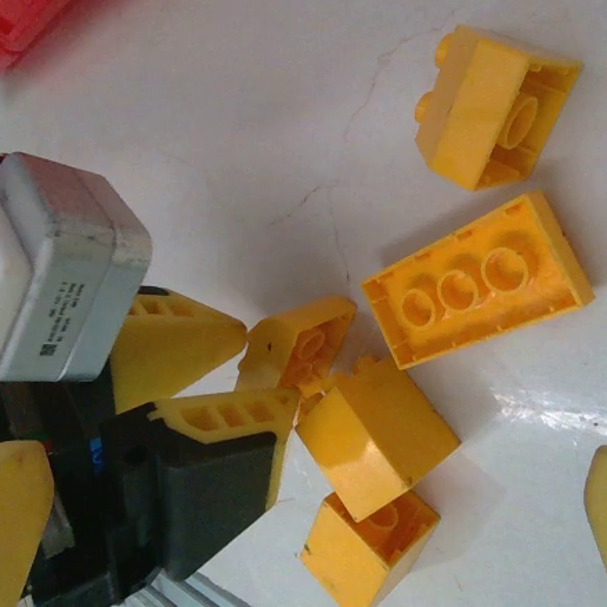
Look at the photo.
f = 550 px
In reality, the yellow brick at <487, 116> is 3 centimeters wide.
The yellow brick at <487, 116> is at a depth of 12 centimeters.
